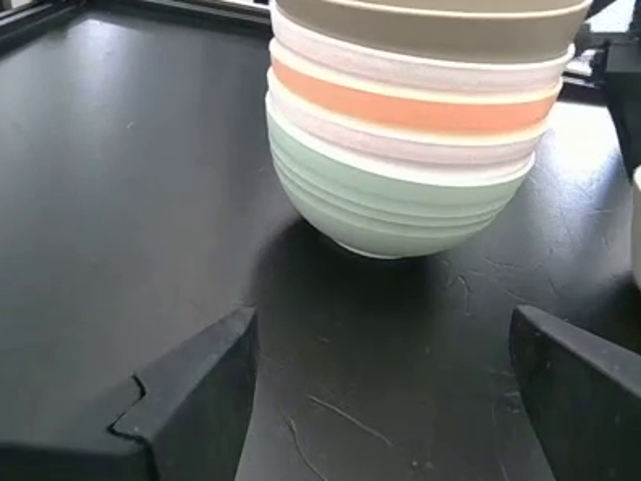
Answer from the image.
**Camera distance of pixel (39,21)?
A: 21.3 inches
B: 42.1 inches**
A

**Camera distance of pixel (322,13)?
A: 2.9 inches
B: 4.8 inches
C: 13.2 inches
D: 8.0 inches**
D

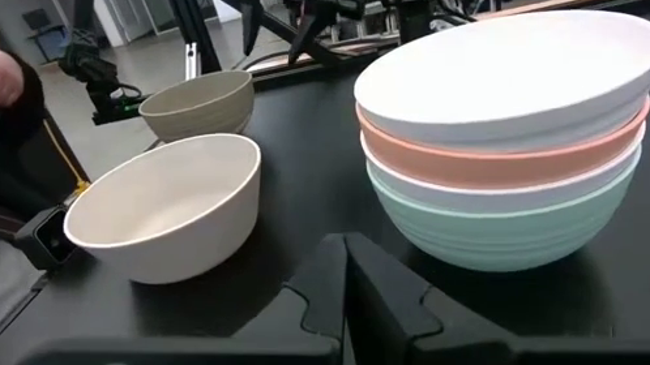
**Camera distance of pixel (478,181)?
A: 3.1 inches
B: 7.6 inches
C: 4.9 inches**
B

**Camera distance of pixel (546,213)?
A: 13.0 inches
B: 21.9 inches
C: 7.7 inches**
C

